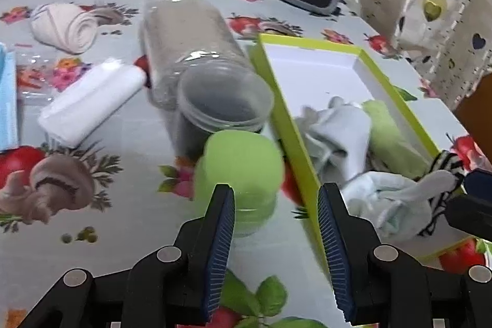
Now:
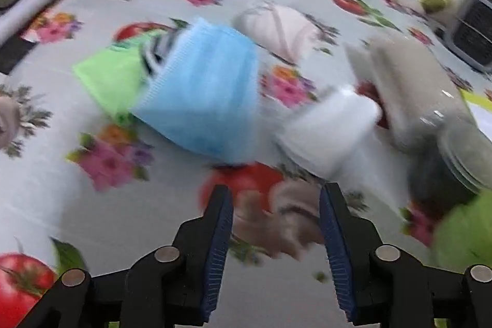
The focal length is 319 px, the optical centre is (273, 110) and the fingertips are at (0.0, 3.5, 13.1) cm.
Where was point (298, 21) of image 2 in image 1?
[71, 13]
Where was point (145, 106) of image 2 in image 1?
out of view
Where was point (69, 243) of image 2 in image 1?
out of view
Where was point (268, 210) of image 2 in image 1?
[28, 184]
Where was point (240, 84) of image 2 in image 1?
out of view
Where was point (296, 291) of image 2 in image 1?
[47, 252]
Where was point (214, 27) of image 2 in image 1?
out of view
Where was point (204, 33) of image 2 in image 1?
out of view
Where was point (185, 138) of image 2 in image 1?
out of view
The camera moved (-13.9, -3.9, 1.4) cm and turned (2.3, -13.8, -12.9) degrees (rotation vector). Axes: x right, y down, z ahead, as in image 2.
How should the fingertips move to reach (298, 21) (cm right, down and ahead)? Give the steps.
Match in image 1: (71, 13)
Lens distortion: too large to triangulate
Depth by eye ≈ 30.1 cm
Right of the camera ≈ 2.5 cm
Down from the camera ≈ -8.7 cm
Offset = (right, down, depth) - fingertips = (2.5, -8.7, 30.1) - (0.0, 3.5, 13.1) = (2.5, -12.2, 17.0) cm
Between the fingers? no
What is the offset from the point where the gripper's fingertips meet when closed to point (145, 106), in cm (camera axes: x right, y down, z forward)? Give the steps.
Match in image 1: out of view, so can't triangulate
Depth by eye ≈ 18.0 cm
Right of the camera ≈ -7.6 cm
Down from the camera ≈ -0.2 cm
Offset = (right, down, depth) - fingertips = (-7.6, -0.2, 18.0) - (0.0, 3.5, 13.1) = (-7.6, -3.7, 4.9) cm
Between the fingers? no
